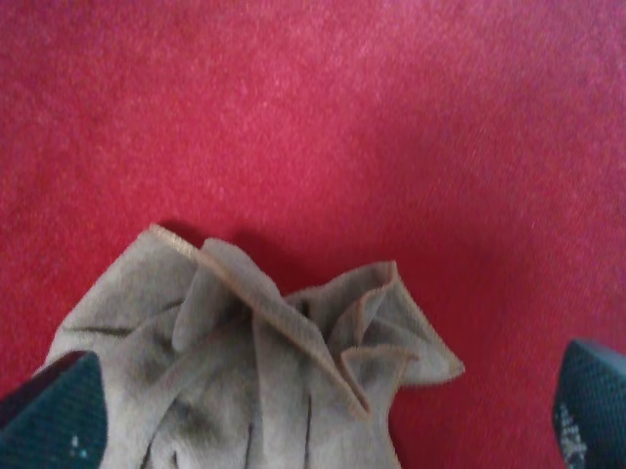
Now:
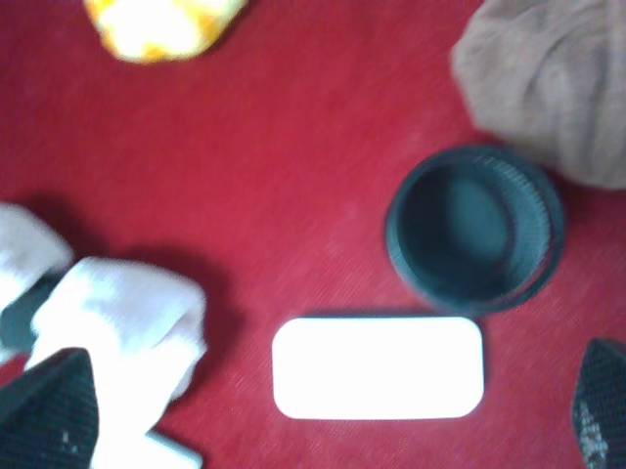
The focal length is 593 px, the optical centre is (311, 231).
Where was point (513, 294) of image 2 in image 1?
out of view
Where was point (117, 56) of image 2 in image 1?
out of view
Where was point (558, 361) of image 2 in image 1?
out of view
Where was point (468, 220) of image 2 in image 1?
out of view
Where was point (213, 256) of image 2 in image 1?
out of view
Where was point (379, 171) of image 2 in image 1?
out of view
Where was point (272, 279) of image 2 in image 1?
out of view
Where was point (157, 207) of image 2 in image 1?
out of view
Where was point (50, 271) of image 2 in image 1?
out of view
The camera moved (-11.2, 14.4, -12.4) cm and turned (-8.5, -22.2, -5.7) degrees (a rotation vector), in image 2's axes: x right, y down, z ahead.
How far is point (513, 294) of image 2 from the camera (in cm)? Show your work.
Match in image 1: out of view, so can't triangulate
Estimated depth ≈ 36.2 cm
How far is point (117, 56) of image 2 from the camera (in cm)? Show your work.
Match in image 1: out of view, so can't triangulate
Estimated depth ≈ 41.1 cm
